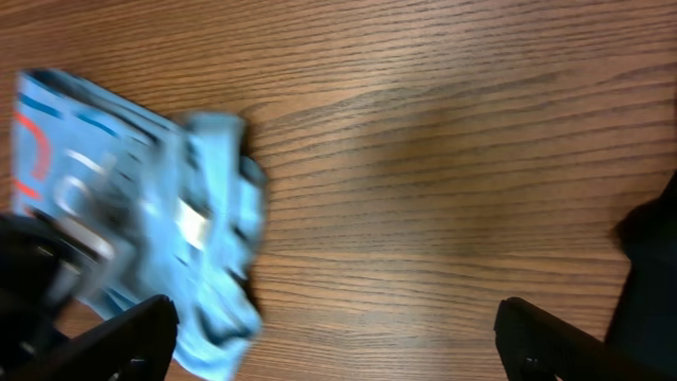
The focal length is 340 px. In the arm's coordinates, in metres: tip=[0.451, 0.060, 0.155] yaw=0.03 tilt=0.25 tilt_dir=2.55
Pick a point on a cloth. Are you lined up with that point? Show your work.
Cloth: at (151, 178)
Spot straight below the gripper: (381, 175)
Gap right in the image ≈ -0.189 m
Gap up in the image ≈ -0.012 m
Image right, in the arm's axes = (cos(yaw), sin(yaw)) = (cos(0.03), sin(0.03)) = (1.000, 0.030)
Image up, in the arm's axes = (-sin(yaw), cos(yaw)) = (-0.030, 1.000)
Move = gap right × image right + gap up × image up = -0.189 × (1.000, 0.030) + (-0.012) × (-0.030, 1.000) = (-0.189, -0.018) m
Target = tip + move = (0.451, 0.060) + (-0.189, -0.018) = (0.262, 0.042) m
Length of the move = √((-0.189)² + (-0.018)²) = 0.190 m
Lined up (within 0.02 m)? 0.190 ≥ 0.02, so no
